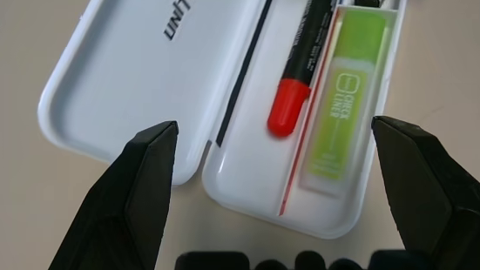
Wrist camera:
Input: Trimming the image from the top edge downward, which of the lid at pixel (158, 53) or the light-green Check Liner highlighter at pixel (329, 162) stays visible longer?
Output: the light-green Check Liner highlighter
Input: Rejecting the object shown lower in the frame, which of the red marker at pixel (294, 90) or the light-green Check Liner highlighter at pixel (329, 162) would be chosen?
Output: the red marker
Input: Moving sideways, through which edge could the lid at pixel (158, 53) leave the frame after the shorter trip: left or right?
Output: left
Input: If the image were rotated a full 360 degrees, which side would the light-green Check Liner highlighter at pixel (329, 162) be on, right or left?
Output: right
